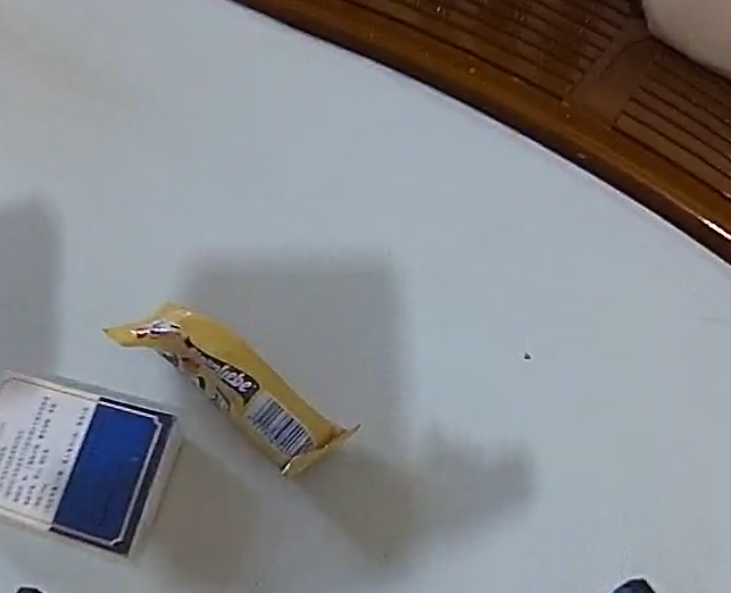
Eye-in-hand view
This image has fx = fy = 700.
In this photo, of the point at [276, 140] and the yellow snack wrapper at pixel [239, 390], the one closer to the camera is the yellow snack wrapper at pixel [239, 390].
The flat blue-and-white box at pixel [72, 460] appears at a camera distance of 25 cm.
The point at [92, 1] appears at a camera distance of 44 cm.
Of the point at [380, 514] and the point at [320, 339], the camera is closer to the point at [380, 514].
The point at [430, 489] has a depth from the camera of 28 cm.
